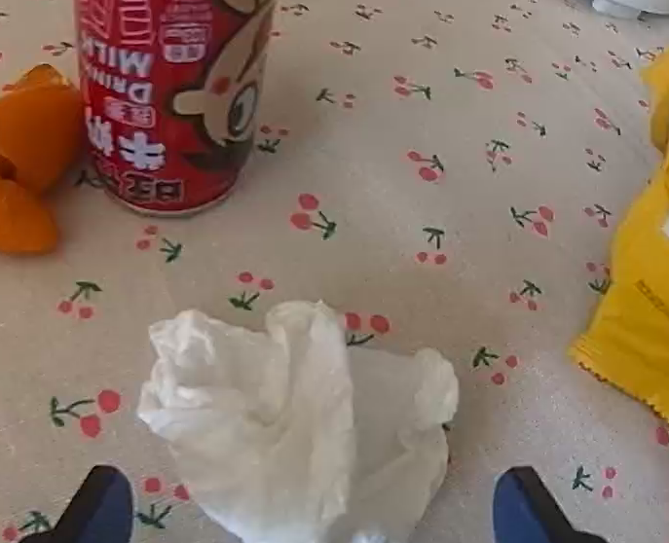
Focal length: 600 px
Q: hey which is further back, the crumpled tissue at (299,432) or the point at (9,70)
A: Probably the point at (9,70).
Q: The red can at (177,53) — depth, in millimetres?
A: Roughly 125 millimetres from the viewpoint.
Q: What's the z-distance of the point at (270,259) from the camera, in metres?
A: I'd say 0.171 metres.
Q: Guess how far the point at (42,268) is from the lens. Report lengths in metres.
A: Around 0.153 metres.
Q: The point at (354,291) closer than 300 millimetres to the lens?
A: yes
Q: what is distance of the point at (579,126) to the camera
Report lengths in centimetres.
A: 23.6 centimetres or so.
